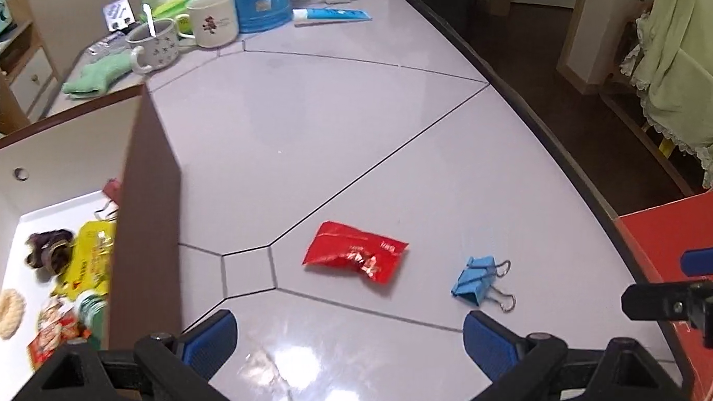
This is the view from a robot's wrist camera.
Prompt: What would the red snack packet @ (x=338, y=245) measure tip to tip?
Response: 0.076 m

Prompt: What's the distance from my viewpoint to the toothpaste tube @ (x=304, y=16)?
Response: 0.608 m

